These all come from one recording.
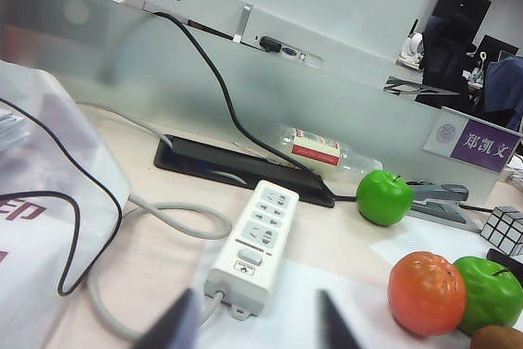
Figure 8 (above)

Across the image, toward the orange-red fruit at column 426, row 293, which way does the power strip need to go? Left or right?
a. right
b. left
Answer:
a
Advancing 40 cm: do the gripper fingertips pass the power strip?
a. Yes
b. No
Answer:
a
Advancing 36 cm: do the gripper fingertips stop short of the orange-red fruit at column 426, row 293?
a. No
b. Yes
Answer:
a
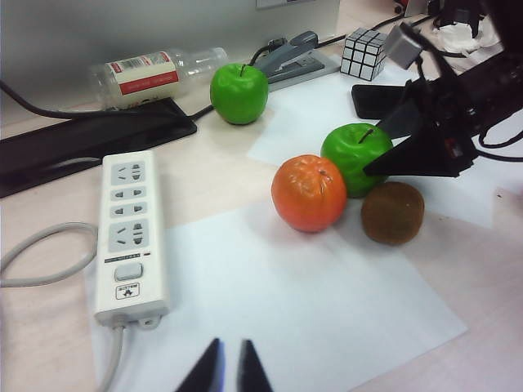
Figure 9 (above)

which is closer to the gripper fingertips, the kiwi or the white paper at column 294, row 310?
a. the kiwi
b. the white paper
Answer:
b
